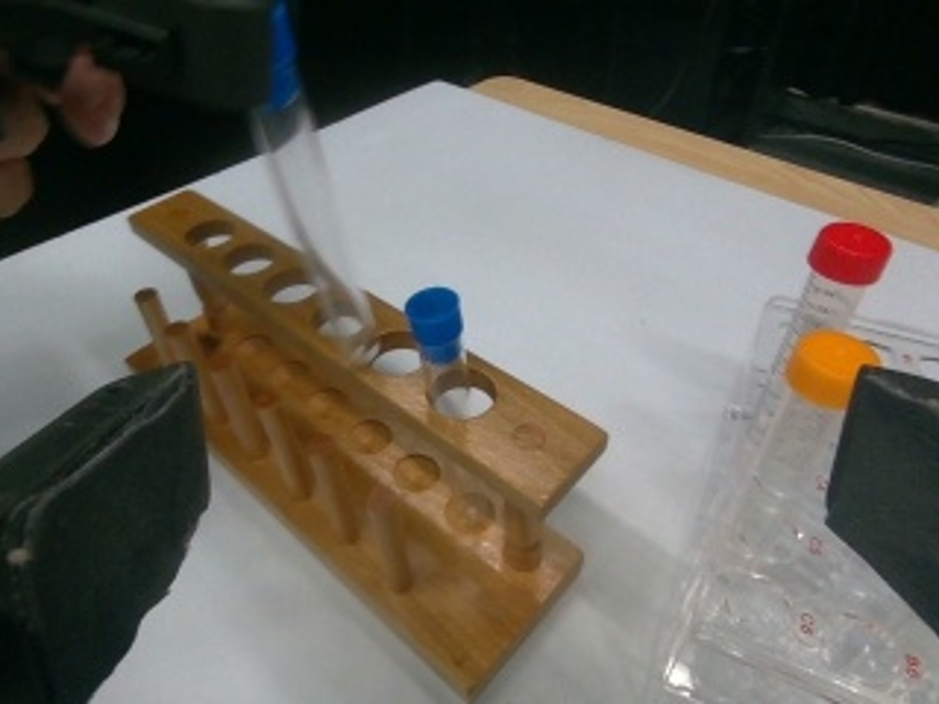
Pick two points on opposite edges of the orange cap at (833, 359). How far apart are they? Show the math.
Actual span ≈ 2.2 cm
Edges: (804, 398), (853, 335)
Span in pixels = √((853 − 804)² + (398 − 335)²) = 80 px
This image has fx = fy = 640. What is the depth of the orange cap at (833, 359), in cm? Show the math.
Distance from the camera = focal length × actual span / span in pixels = 640 × 2.2 / 80 = 17.6 cm
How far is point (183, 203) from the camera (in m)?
0.305
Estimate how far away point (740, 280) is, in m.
0.387
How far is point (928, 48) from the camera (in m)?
1.780
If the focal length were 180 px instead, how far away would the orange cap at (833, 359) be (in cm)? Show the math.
Distance from the camera = focal length × actual span / span in pixels = 180 × 2.2 / 80 = 5.0 cm
